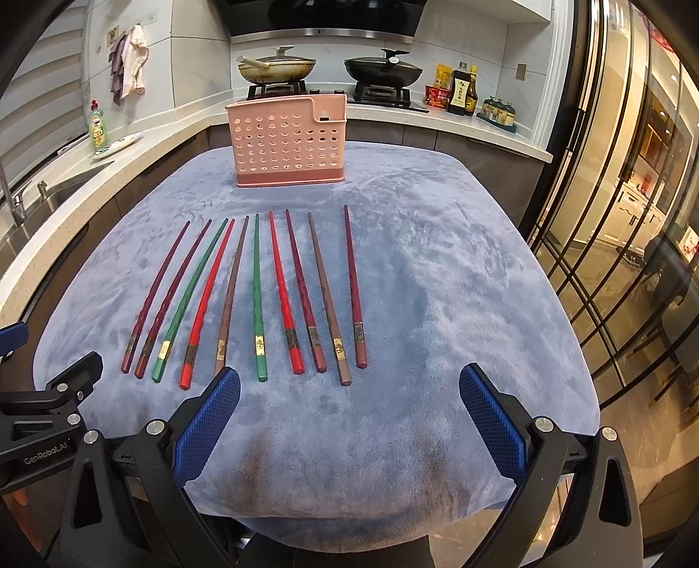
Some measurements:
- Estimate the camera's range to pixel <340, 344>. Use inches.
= 8.4
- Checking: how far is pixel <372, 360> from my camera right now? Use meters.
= 0.210
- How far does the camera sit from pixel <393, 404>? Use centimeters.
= 18.4
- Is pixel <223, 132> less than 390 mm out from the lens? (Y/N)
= N
